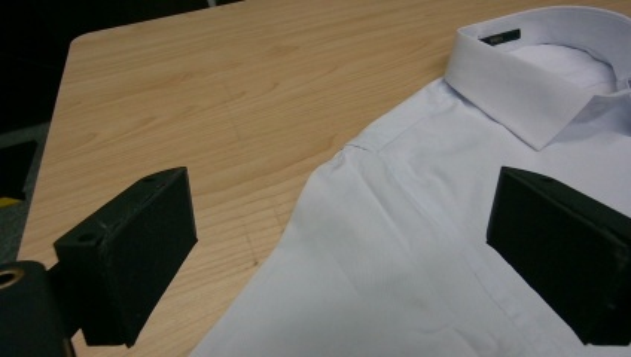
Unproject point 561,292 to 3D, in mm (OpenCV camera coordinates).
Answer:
(53, 24, 68)

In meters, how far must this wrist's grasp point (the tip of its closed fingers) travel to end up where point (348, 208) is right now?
0.094

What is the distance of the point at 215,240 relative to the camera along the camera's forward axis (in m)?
0.195

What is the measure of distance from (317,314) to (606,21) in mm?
348

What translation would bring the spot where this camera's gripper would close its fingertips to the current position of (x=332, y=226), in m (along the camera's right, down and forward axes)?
(0.001, 0.023, 0.085)

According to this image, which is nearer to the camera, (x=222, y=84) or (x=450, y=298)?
(x=450, y=298)

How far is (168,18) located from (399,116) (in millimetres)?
368

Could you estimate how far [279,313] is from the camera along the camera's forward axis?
164 millimetres

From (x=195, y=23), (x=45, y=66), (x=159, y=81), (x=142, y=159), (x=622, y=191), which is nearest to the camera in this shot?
(x=622, y=191)

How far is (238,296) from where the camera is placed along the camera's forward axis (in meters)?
0.171

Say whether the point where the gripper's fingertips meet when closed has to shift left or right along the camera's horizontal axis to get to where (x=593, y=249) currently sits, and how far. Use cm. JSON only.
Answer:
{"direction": "right", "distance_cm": 4.3}

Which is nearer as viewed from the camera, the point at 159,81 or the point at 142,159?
the point at 142,159

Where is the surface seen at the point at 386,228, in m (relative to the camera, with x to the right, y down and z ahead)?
(0.043, 0.030, 0.194)

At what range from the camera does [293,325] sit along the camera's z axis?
0.160 metres

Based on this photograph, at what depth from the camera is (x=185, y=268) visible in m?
0.183

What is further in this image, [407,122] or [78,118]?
[78,118]

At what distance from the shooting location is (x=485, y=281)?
168 mm

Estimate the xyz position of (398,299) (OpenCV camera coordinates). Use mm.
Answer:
(43, 63, 165)

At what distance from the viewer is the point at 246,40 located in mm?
380

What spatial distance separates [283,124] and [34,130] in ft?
5.369

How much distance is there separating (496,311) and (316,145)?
15.6 cm

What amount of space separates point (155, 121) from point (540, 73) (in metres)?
0.307

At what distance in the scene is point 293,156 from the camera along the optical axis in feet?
0.790

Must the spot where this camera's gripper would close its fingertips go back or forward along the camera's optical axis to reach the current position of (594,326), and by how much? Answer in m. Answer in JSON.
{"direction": "back", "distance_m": 0.051}

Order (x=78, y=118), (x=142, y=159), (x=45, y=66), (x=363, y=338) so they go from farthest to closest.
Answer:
(x=45, y=66) → (x=78, y=118) → (x=142, y=159) → (x=363, y=338)

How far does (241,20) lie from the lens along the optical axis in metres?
0.422

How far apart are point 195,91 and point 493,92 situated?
261mm
